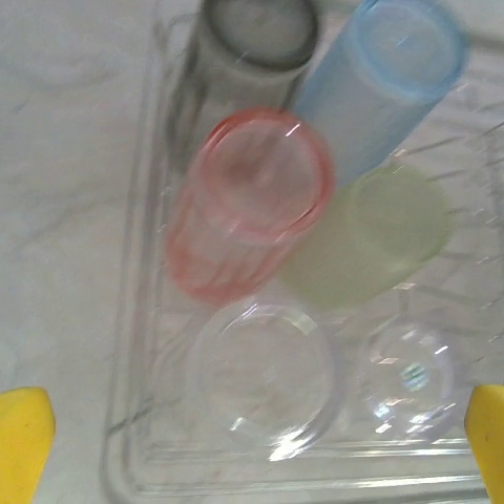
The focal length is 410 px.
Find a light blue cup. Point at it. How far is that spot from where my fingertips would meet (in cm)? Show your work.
Where the fingertips would meet: at (259, 409), depth ≈ 9.3 cm
Light blue cup: at (395, 60), depth ≈ 20.9 cm
Ahead = object depth - fingertip depth = 20.9 - 9.3 = 11.6 cm
Right of the fingertips ≈ 7.1 cm
Down from the fingertips ≈ -13.4 cm
Total distance = √(ahead² + right² + down²) = √(11.6² + 7.1² + (-13.4)²) = 19.1 cm
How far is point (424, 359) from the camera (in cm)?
22.8
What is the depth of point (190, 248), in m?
0.212
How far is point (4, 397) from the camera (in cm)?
8.3
